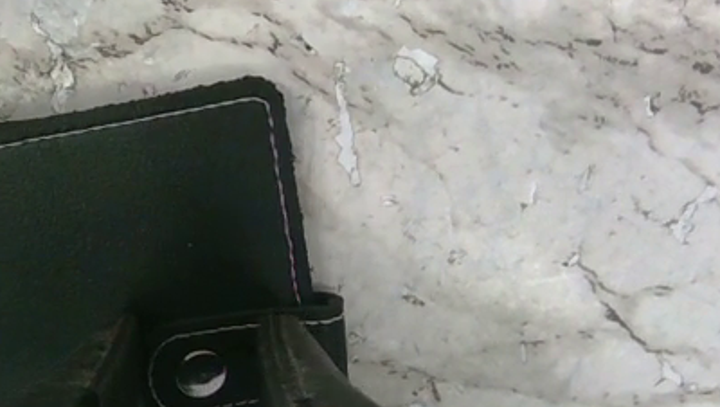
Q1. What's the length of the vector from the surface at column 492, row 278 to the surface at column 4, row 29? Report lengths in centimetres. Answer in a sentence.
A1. In the real scene, the surface at column 492, row 278 and the surface at column 4, row 29 are separated by 10.7 centimetres, point to point.

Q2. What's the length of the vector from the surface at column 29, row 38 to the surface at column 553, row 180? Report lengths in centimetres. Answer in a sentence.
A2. In the real scene, the surface at column 29, row 38 and the surface at column 553, row 180 are separated by 10.3 centimetres, point to point.

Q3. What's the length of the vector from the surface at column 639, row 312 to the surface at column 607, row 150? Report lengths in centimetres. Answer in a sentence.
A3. In the real scene, the surface at column 639, row 312 and the surface at column 607, row 150 are separated by 3.4 centimetres, point to point.

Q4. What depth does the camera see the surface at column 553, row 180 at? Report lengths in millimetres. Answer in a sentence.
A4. The estimated depth of the surface at column 553, row 180 from the camera is 154 millimetres.

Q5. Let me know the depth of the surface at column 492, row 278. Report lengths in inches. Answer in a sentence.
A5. The camera sees the surface at column 492, row 278 at a depth of 6.3 inches.

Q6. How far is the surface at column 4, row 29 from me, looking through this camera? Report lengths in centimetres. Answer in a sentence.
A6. Seen from the camera, the surface at column 4, row 29 lies at a depth of 14.3 centimetres.

